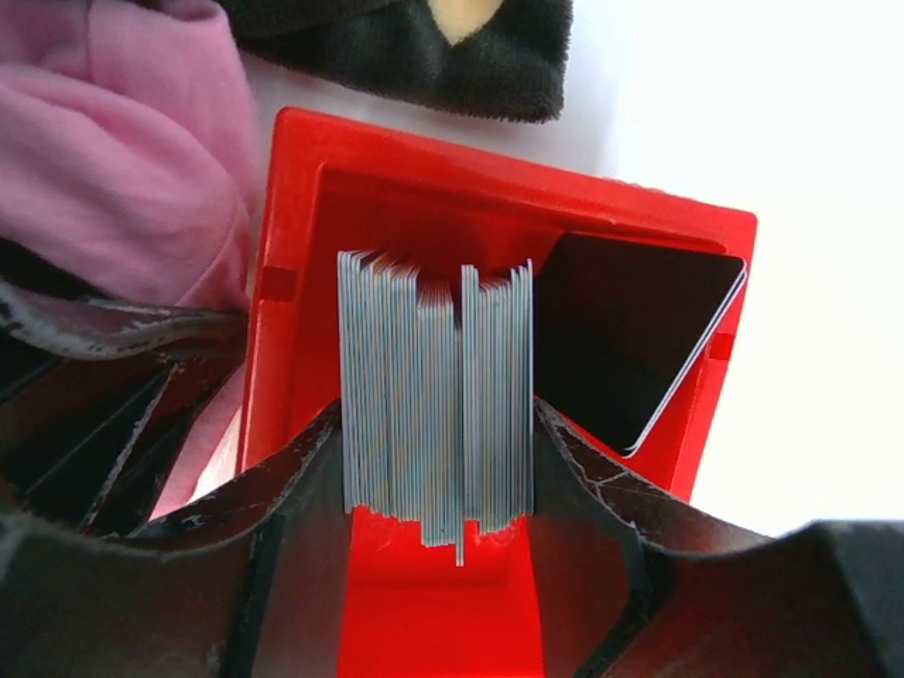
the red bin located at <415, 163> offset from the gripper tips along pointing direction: 1.1 inches
